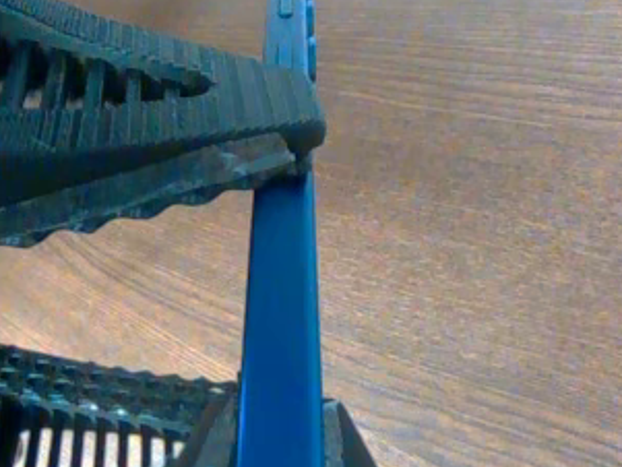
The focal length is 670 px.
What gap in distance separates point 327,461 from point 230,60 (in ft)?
0.17

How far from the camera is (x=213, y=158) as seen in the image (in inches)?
3.00

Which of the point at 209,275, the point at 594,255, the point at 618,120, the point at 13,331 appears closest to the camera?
the point at 594,255

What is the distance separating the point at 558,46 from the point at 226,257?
223mm

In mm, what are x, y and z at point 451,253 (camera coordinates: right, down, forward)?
(68, 9, 333)

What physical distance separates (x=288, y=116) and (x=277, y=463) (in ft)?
0.13

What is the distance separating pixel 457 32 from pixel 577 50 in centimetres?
7.5

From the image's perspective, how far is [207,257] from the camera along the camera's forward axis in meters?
0.42

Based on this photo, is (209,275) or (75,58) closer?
(75,58)

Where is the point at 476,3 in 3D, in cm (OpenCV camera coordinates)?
(9.9, -13.8, 39.6)

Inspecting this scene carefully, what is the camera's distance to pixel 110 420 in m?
0.14

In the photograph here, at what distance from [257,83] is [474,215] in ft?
0.87

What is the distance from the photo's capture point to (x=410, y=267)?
342 millimetres

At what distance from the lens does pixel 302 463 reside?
63 mm

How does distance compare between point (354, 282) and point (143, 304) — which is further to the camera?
point (143, 304)

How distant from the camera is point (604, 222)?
0.30m

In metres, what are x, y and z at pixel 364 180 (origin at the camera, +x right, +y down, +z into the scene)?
(0.030, -0.030, 0.383)

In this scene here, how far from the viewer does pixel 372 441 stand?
312 mm

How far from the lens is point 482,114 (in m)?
0.36

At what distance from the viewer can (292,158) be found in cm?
8.3

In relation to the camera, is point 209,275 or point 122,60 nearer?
point 122,60

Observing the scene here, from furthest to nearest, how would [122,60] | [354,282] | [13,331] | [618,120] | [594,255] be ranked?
1. [13,331]
2. [354,282]
3. [618,120]
4. [594,255]
5. [122,60]

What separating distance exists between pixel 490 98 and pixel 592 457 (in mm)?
185
